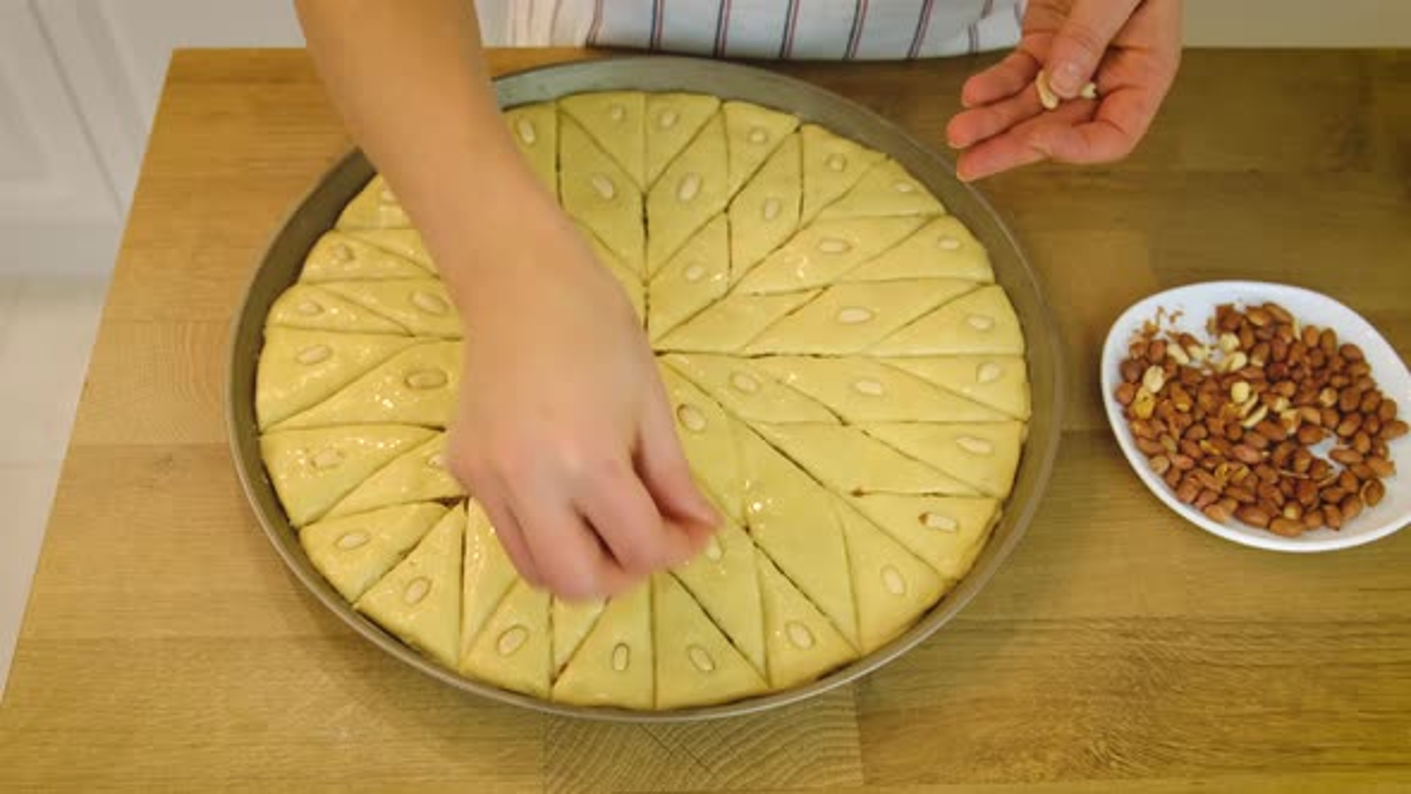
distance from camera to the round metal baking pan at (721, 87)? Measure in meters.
Roughly 0.849 m.
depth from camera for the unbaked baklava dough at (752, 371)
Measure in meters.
Roughly 0.780 m.
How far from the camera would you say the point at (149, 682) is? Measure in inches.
Roughly 27.5 in.
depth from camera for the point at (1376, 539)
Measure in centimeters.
Roughly 75.4 cm.
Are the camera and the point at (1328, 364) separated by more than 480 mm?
Yes.
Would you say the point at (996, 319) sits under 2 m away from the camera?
Yes.
